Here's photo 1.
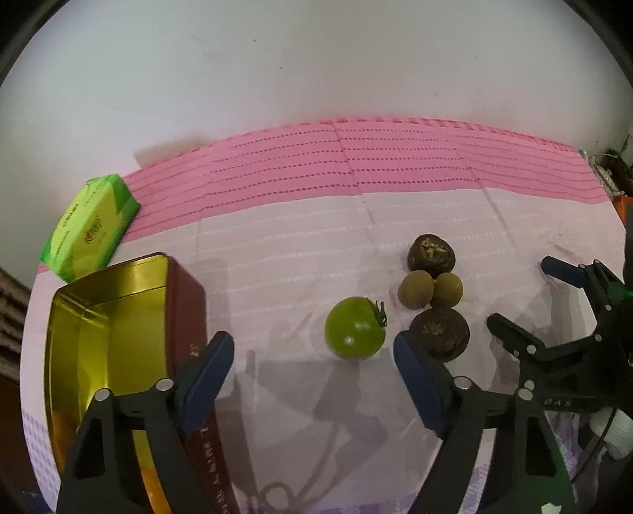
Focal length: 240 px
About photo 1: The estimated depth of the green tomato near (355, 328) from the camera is 13.1 cm.
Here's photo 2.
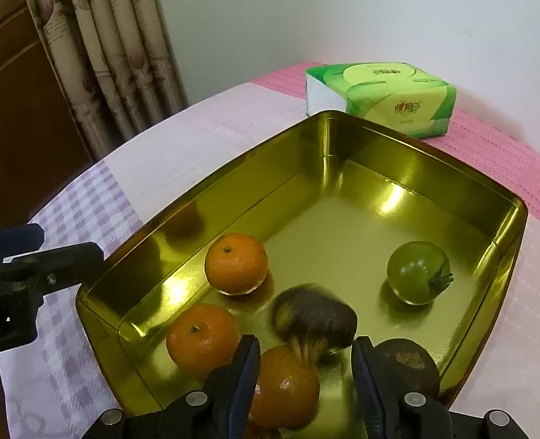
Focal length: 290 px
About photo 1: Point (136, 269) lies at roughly 15.0 cm from the camera.
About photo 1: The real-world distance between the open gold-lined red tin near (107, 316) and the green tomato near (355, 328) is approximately 23.0 cm.
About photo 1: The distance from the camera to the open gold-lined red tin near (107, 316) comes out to 17.2 cm.
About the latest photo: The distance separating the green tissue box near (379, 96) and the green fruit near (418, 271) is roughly 16.5 cm.
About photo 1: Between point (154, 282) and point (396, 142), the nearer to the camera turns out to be point (154, 282).
